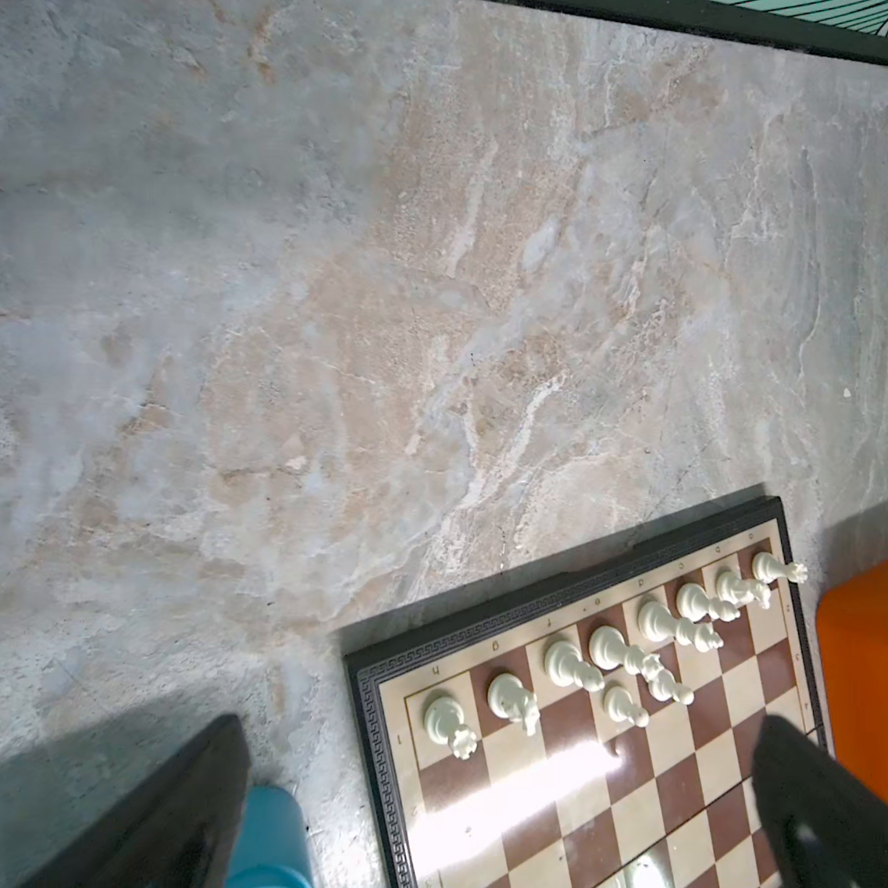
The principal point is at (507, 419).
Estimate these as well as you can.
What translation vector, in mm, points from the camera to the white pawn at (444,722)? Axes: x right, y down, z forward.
[-24, 117, 233]
